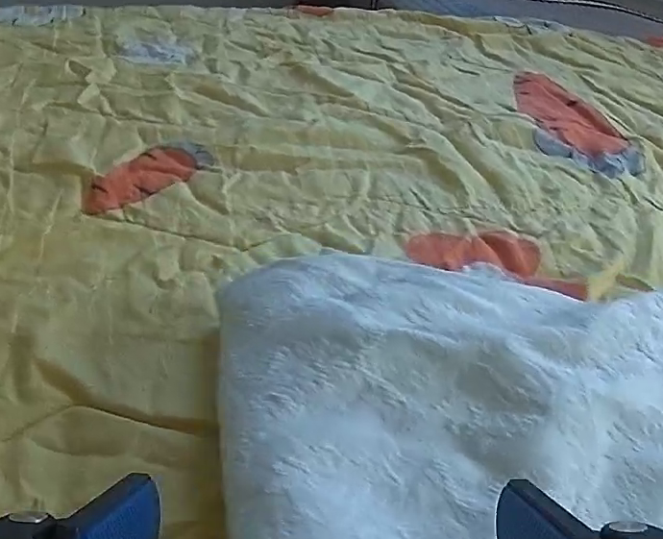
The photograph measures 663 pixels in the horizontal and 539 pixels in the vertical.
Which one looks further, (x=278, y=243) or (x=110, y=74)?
(x=110, y=74)

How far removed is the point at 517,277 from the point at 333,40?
403 mm

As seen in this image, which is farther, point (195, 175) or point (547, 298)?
point (195, 175)

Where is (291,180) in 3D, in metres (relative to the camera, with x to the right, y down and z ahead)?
(-0.024, -0.054, 0.428)

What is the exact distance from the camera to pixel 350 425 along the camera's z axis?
220 mm

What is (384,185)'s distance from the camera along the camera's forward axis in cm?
43.6

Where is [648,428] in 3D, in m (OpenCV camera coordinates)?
(0.113, 0.055, 0.233)

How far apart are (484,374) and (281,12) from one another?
629 millimetres

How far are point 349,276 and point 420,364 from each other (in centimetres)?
6.0

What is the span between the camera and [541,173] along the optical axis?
0.477m

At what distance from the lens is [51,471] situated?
229 mm

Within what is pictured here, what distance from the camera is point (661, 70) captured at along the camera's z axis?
78.9 cm

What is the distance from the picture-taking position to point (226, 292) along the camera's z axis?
289 mm

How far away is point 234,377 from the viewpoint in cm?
24.1

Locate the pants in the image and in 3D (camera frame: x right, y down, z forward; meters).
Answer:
(503, 442), at (0.055, 0.055, 0.220)

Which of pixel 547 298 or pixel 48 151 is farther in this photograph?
pixel 48 151

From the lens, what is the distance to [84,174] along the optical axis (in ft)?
1.331

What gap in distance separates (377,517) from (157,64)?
48.7cm
